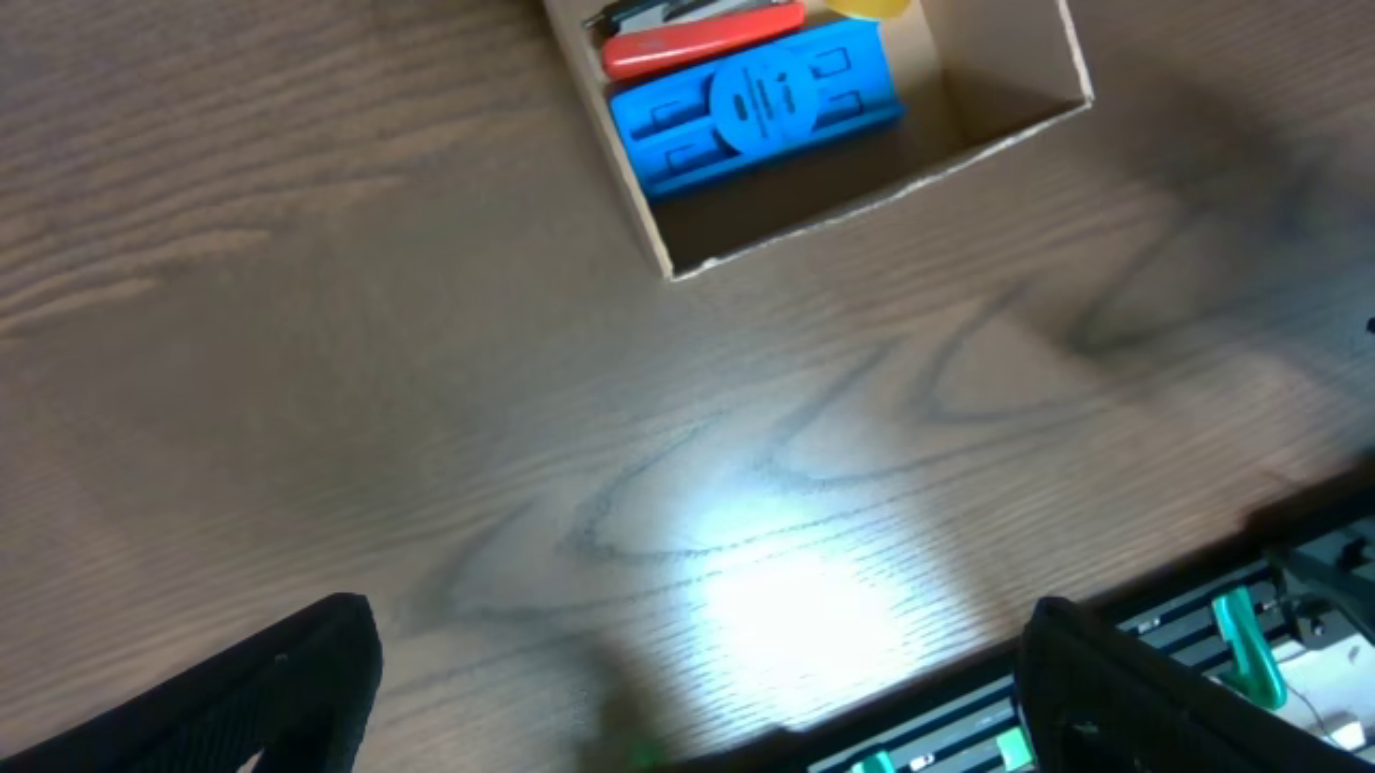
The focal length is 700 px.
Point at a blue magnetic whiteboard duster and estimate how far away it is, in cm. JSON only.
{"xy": [789, 95], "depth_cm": 33.9}
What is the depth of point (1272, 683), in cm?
39.8
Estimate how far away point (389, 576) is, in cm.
38.4
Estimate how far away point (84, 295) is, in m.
0.350
